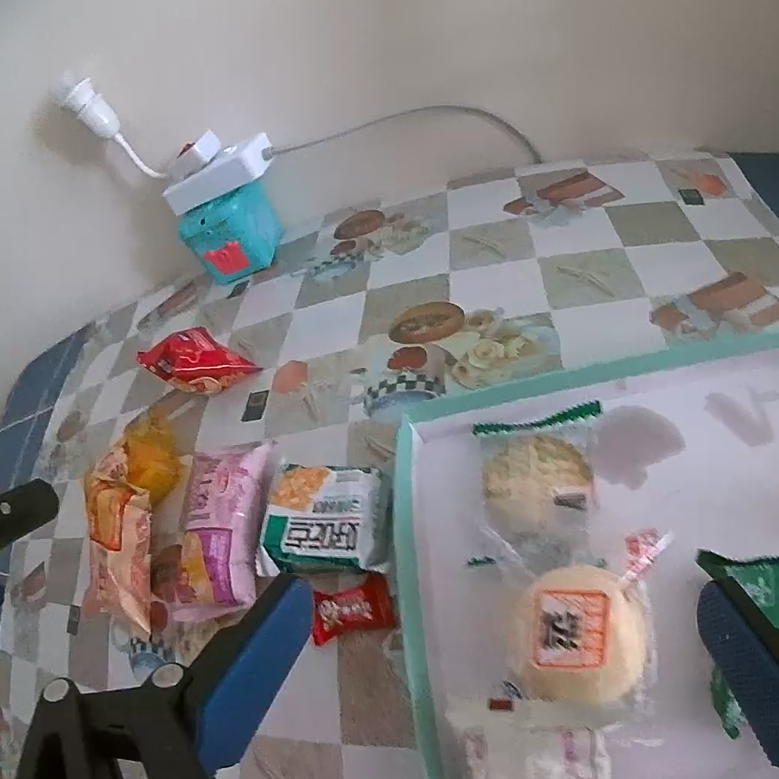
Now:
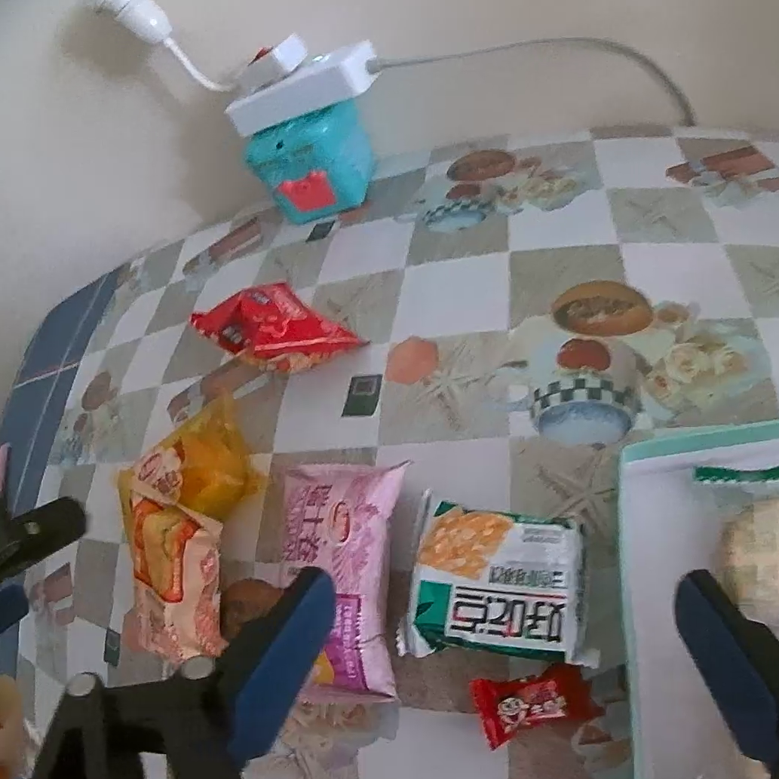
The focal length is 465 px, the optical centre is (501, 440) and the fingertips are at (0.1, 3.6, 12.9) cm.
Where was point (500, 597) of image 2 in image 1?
[319, 522]
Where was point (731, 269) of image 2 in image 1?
[540, 276]
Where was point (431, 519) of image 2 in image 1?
[281, 475]
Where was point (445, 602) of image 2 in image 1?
[283, 528]
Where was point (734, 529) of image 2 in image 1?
[492, 461]
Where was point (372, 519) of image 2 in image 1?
[244, 478]
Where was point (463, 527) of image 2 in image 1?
[298, 476]
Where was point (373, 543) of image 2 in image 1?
[244, 494]
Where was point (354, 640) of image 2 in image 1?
[225, 560]
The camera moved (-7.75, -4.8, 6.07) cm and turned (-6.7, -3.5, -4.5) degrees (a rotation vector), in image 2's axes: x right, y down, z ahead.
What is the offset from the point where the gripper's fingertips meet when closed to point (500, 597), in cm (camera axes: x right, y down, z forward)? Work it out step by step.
Match in image 1: (319, 522)
Lens distortion: too large to triangulate
Depth ≈ 15.9 cm
Right of the camera ≈ 0.0 cm
Down from the camera ≈ 5.6 cm
From the fingertips = (right, down, depth) - fingertips = (0.0, 5.6, 15.9) - (0.1, 3.6, 12.9) = (-0.1, 2.0, 3.0) cm
Is that point where the fingertips would close? no
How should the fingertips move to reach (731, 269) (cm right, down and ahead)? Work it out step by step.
Match in image 1: (540, 276)
Lens distortion: too large to triangulate
Depth ≈ 23.2 cm
Right of the camera ≈ 13.3 cm
Down from the camera ≈ -9.9 cm
From the fingertips = (right, down, depth) - fingertips = (13.3, -9.9, 23.2) - (0.1, 3.6, 12.9) = (13.2, -13.5, 10.3) cm
Is that point where the fingertips would close? no
